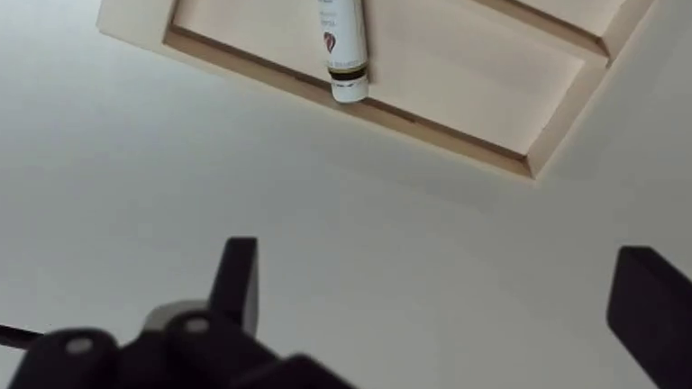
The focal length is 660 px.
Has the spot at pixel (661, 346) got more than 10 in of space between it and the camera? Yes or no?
no
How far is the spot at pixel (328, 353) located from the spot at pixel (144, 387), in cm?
approx 28.8 cm
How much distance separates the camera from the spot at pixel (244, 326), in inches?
Depth: 5.1 in.
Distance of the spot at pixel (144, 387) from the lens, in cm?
11.0 cm, roughly.
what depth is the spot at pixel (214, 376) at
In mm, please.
The depth is 100 mm.
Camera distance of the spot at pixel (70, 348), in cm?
Estimated at 10.4 cm.
